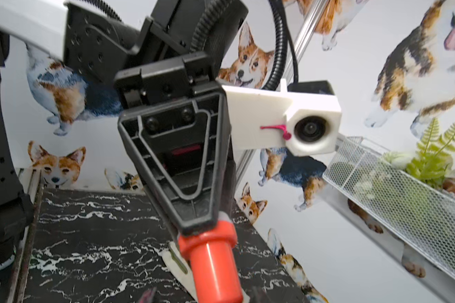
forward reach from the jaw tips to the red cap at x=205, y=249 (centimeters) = 1.1
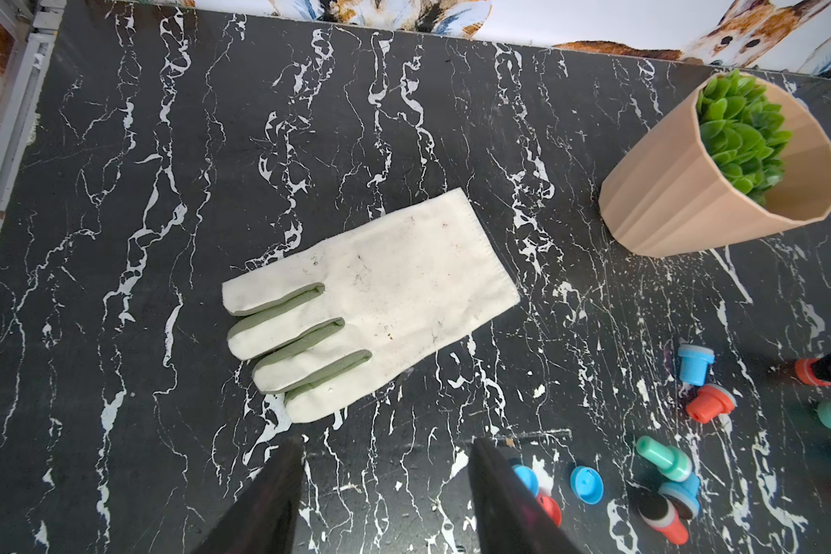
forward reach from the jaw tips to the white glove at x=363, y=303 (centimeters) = 18.5
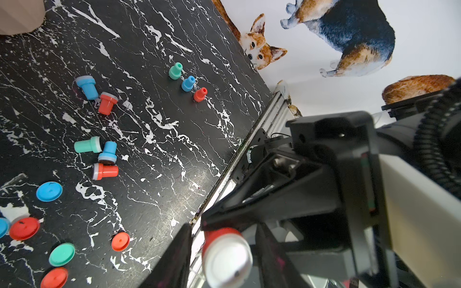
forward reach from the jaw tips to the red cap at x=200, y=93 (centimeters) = 33.8
